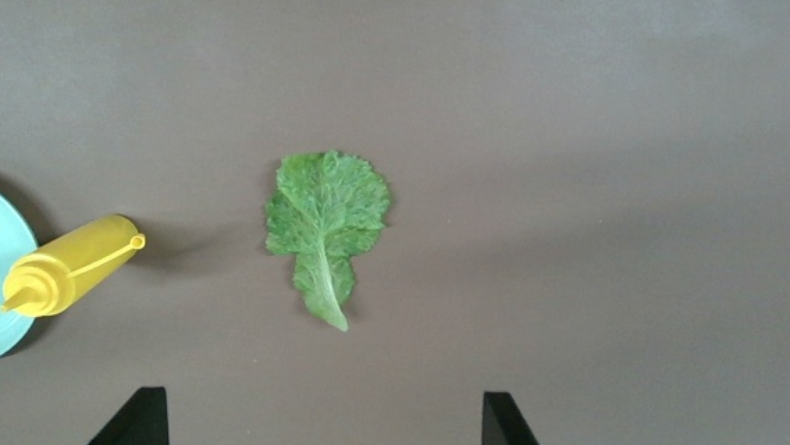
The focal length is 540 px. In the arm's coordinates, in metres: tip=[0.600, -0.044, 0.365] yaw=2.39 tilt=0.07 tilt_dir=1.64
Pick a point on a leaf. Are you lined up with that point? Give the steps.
Leaf: pixel (326, 209)
Where the gripper would land: (329, 210)
Offset right in the image ≈ -0.004 m
Offset up in the image ≈ 0.001 m
Image right, in the arm's axes = (cos(yaw), sin(yaw)) = (cos(2.39), sin(2.39)) = (-0.731, 0.683)
Image up, in the arm's axes = (-sin(yaw), cos(yaw)) = (-0.683, -0.731)
Move = offset right × image right + offset up × image up = -0.004 × (-0.731, 0.683) + 0.001 × (-0.683, -0.731) = (0.002, -0.003) m
Goal = tip + move = (0.600, -0.044) + (0.002, -0.003) = (0.602, -0.047) m
Length of the move = √(0.002² + (-0.003)²) = 0.004 m
Lined up (within 0.02 m)? 0.004 < 0.02, so yes
